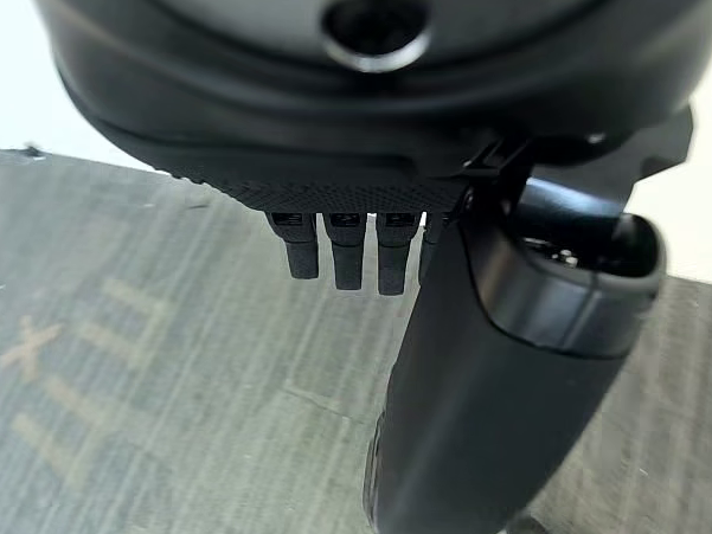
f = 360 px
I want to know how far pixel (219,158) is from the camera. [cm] 6.5
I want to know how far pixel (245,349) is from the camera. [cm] 66.2
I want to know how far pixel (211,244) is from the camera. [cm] 76.5
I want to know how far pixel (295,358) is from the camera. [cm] 62.5
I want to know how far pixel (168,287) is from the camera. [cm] 76.9
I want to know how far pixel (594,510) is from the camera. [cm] 48.5
